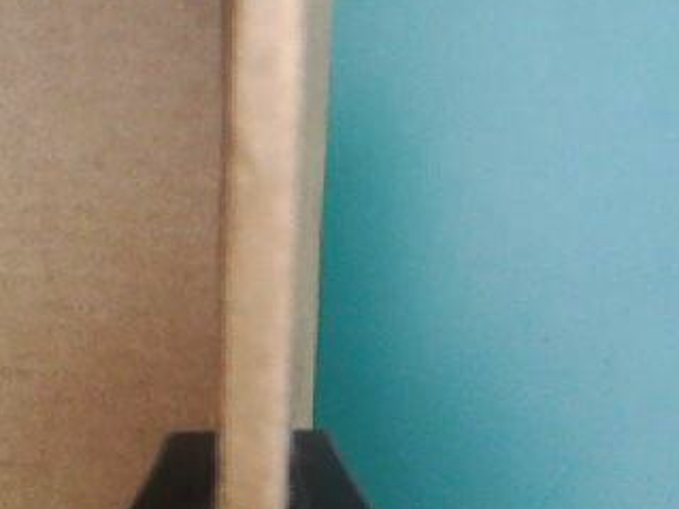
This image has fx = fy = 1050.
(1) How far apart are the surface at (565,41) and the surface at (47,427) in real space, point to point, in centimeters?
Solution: approx. 17.9 cm
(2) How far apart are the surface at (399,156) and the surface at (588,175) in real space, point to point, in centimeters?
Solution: approx. 5.0 cm
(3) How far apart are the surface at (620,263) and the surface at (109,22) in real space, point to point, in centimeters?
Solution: approx. 17.0 cm
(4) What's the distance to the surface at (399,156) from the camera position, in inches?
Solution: approx. 11.5 in
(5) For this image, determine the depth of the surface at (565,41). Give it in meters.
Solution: approx. 0.288 m
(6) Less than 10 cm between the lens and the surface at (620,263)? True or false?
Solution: false
